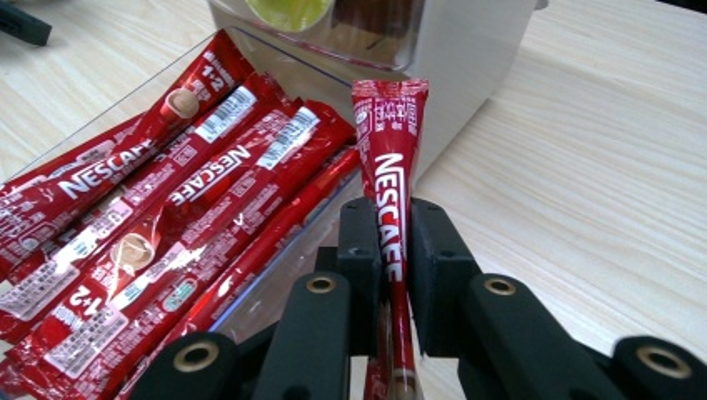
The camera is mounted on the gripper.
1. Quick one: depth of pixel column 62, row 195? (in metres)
About 0.141 metres
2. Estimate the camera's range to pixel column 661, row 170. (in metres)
About 0.242 metres
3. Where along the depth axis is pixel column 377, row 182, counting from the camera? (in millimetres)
About 98 millimetres
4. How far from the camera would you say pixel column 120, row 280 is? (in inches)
About 5.4 inches
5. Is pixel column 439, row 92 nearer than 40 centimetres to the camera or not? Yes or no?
Yes
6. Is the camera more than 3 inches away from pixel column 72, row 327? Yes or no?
Yes
